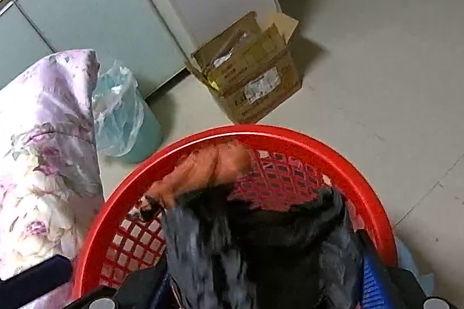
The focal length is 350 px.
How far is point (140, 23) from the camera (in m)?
1.151
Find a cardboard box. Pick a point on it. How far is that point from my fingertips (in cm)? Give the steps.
Where the fingertips would meet: pixel (272, 251), depth ≈ 12.9 cm
Cardboard box: pixel (249, 70), depth ≈ 102.0 cm
Forward = object depth - fingertip depth = 102.0 - 12.9 = 89.1 cm
Right of the fingertips ≈ -6.1 cm
Down from the fingertips ≈ -28.1 cm
Distance = sqrt(forward^2 + right^2 + down^2) = sqrt(89.1^2 + (-6.1)^2 + (-28.1)^2) = 93.6 cm
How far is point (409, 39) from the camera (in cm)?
115.7
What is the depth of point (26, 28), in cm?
89.8
